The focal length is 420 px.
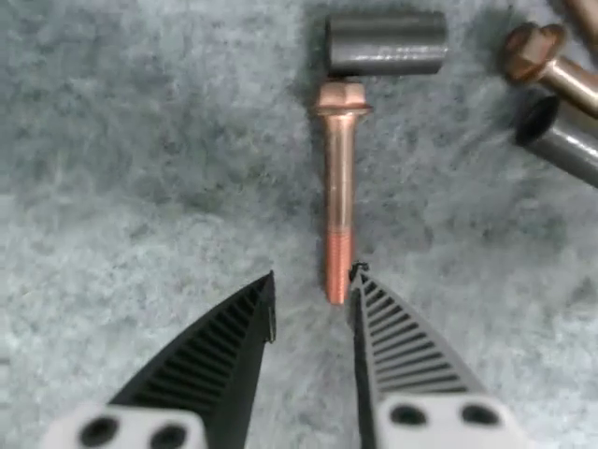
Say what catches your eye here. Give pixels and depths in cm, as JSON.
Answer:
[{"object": "copper bolt", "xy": [338, 187], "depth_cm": 13.4}, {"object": "dark sleeve", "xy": [385, 42], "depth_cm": 12.1}]

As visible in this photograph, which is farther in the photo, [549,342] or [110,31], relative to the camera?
[549,342]

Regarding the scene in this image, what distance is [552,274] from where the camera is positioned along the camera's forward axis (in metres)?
0.155

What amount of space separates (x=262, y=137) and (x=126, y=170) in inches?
1.80

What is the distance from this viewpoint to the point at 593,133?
130 mm

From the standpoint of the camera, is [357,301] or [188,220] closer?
[357,301]

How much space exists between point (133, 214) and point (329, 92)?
0.076 meters

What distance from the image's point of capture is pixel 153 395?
0.274ft

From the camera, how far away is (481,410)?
7.4 cm

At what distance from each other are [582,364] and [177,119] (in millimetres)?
174

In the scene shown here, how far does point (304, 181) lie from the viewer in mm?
142

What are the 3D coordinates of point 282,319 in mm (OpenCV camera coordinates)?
(-6, 35, 153)

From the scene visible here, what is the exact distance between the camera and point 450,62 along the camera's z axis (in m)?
0.137

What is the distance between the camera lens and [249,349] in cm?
10.6

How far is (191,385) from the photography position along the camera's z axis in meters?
0.087

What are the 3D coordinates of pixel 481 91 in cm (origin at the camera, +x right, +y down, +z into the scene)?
(6.0, -4.4, 13.9)

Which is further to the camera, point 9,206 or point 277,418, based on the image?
point 277,418

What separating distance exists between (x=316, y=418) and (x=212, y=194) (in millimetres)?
95
